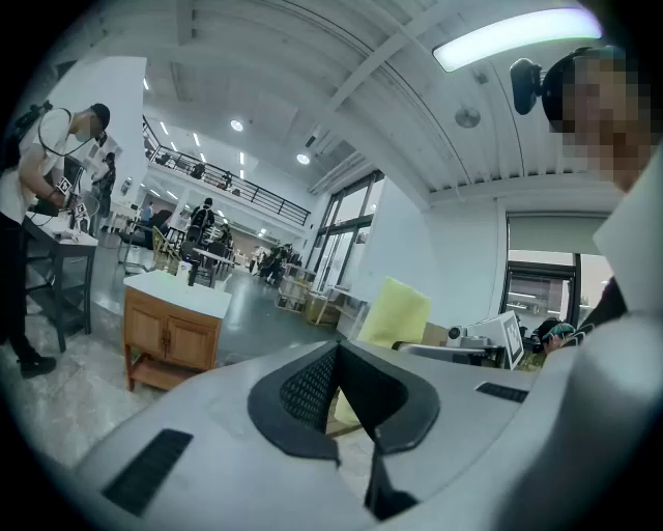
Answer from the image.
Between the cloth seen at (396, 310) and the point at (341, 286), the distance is 3.49m.
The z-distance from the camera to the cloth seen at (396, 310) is 0.13m.
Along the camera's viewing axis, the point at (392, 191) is 3.00m out.
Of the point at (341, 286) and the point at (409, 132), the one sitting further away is the point at (341, 286).
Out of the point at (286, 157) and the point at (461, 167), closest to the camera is the point at (461, 167).
